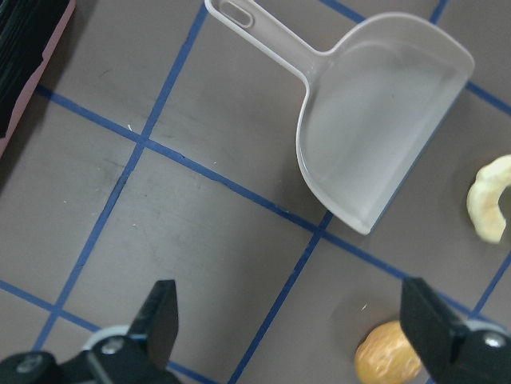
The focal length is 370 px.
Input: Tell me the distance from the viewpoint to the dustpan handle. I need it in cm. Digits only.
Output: 42.1
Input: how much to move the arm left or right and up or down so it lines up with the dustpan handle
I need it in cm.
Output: 3.9 to the left; 17.7 up
